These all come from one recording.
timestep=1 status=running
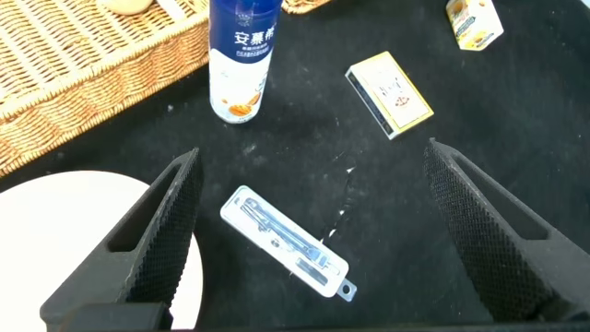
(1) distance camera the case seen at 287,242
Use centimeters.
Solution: approx. 26.7 cm
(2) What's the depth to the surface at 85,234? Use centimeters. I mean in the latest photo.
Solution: approx. 23.7 cm
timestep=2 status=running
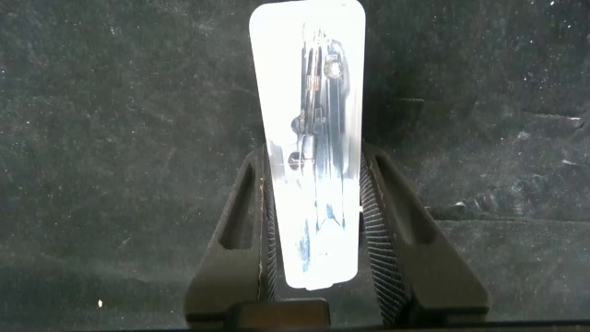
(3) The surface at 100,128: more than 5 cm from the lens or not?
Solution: yes
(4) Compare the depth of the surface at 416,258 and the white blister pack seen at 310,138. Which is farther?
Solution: the white blister pack seen at 310,138
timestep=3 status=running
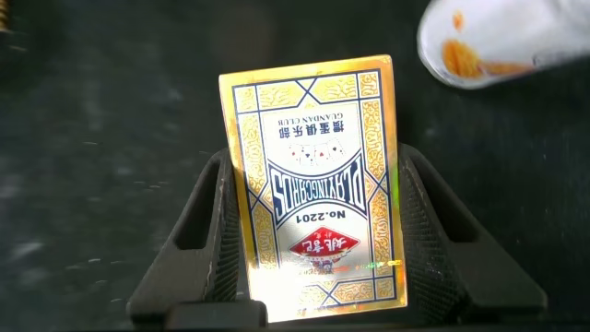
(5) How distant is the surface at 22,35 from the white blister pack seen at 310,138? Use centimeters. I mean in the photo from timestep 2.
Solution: approx. 9.8 cm
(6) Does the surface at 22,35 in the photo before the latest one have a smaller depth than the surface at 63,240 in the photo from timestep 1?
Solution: yes
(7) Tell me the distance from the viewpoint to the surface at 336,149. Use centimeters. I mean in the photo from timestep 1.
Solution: approx. 32.3 cm
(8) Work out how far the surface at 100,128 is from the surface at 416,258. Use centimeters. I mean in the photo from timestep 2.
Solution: approx. 11.4 cm
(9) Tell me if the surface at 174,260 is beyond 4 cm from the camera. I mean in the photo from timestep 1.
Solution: yes
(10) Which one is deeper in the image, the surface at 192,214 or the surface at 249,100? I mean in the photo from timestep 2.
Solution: the surface at 192,214
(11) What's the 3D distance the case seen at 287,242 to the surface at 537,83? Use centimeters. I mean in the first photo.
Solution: approx. 44.7 cm
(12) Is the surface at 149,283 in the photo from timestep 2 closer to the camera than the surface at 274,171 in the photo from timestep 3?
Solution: no
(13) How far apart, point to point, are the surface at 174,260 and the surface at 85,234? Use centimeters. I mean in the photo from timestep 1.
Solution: approx. 20.0 cm
